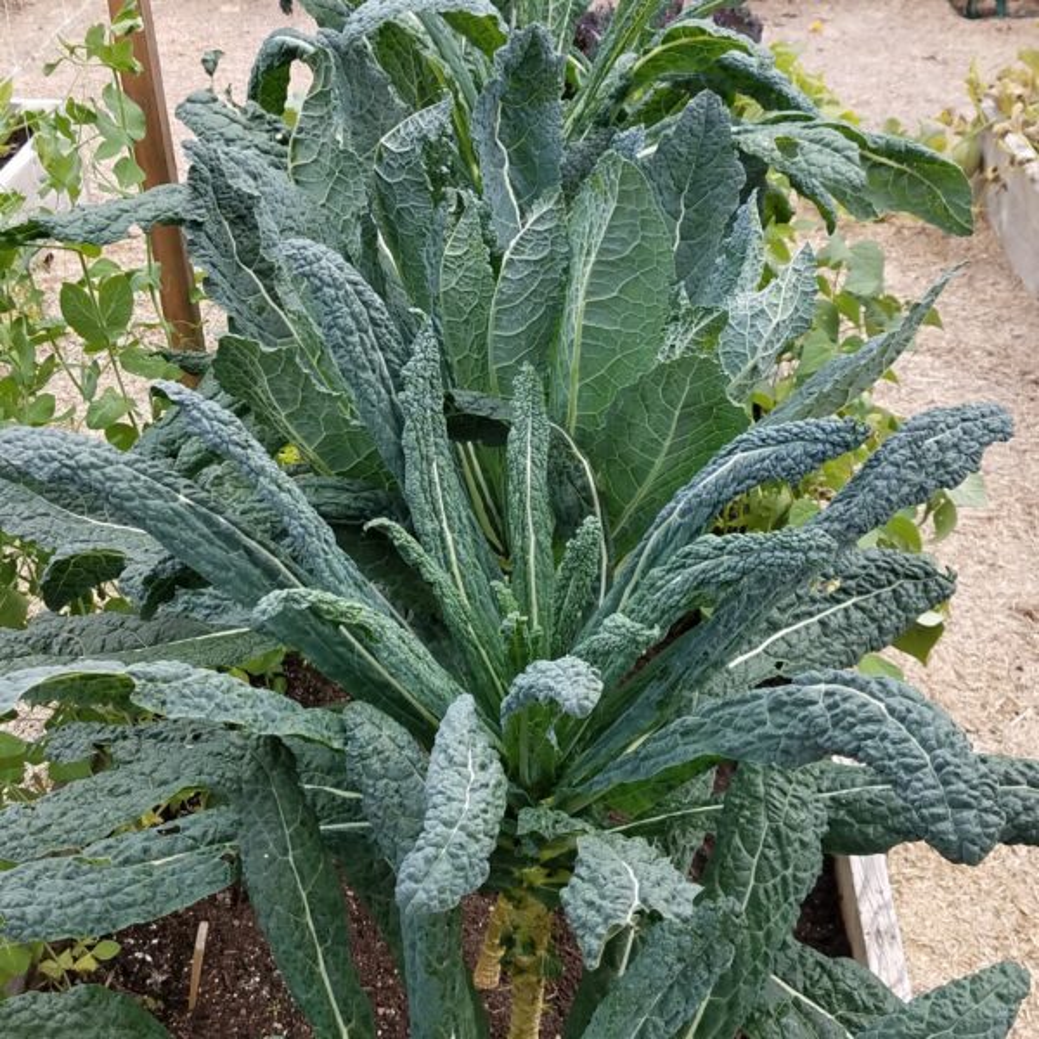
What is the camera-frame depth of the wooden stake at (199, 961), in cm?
152.9
